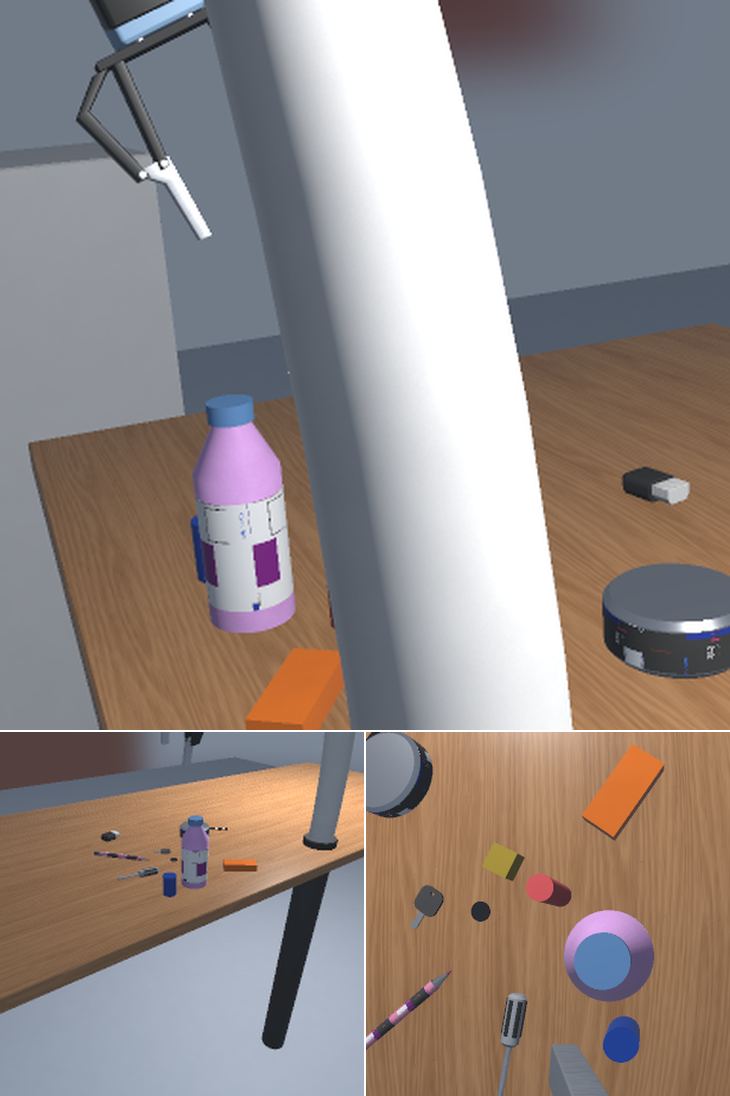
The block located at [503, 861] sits 37.8 cm from the camera.
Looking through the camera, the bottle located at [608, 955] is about 23.4 cm away.
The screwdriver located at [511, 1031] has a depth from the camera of 37.9 cm.
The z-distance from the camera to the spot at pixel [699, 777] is 36.8 cm.
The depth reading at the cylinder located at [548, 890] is 31.3 cm.
